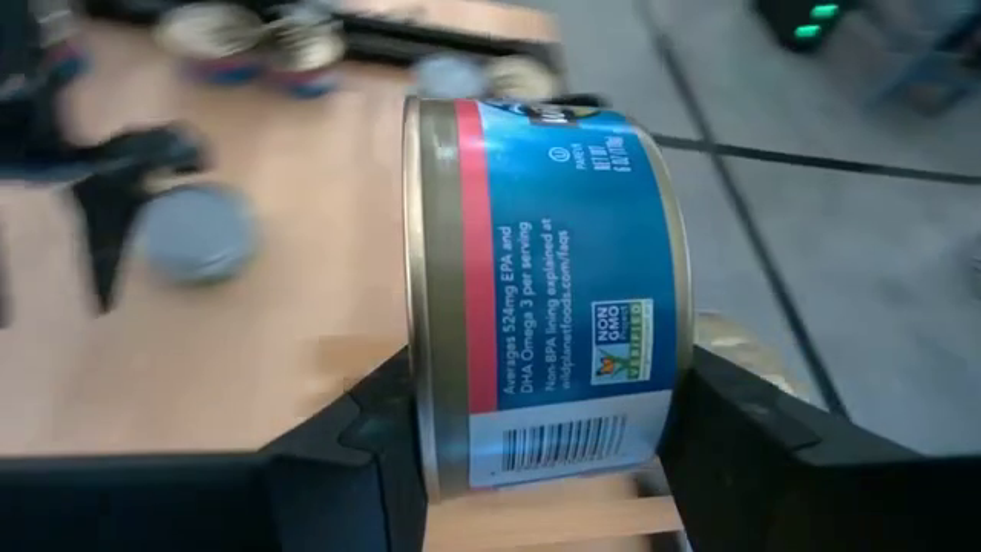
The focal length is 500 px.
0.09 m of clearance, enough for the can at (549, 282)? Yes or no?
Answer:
Yes.
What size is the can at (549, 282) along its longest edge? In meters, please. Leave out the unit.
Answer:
0.067
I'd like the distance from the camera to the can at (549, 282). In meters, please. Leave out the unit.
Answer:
0.075
